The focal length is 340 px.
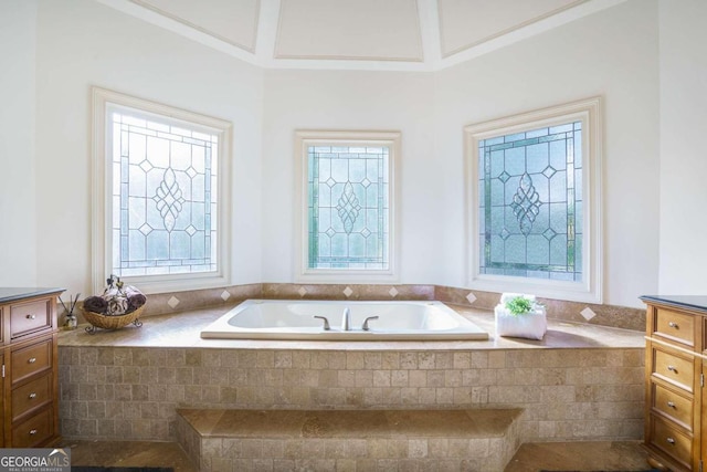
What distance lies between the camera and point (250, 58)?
303 cm

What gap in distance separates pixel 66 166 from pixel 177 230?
2.64 ft

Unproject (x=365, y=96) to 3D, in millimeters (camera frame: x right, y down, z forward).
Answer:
(104, -1252, 3078)

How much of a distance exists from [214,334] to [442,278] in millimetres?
1963

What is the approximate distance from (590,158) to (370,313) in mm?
1969

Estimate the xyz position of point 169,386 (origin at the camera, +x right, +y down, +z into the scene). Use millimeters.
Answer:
(-1003, 819, 1866)

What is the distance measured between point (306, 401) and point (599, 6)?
319 centimetres

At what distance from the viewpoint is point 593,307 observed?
2.39 meters

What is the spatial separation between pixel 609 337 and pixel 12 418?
3190 millimetres

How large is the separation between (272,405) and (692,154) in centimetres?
281

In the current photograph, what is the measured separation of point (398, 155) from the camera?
3090 millimetres

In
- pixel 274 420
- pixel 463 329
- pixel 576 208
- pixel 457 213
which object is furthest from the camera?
pixel 457 213

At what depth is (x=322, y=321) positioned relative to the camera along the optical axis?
2.75 m

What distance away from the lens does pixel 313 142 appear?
10.2 ft

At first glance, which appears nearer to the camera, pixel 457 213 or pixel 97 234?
pixel 97 234

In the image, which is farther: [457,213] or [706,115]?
[457,213]

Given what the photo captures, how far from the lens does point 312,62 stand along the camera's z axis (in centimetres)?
306

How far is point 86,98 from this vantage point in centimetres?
232

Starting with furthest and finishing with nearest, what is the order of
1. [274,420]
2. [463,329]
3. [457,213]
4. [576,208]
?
[457,213]
[576,208]
[463,329]
[274,420]

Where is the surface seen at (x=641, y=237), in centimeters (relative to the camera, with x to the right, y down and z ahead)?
(188, 1, 224)

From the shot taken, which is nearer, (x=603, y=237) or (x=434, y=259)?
(x=603, y=237)

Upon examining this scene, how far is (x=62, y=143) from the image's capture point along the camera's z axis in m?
2.23

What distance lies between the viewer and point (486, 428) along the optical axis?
66.9 inches
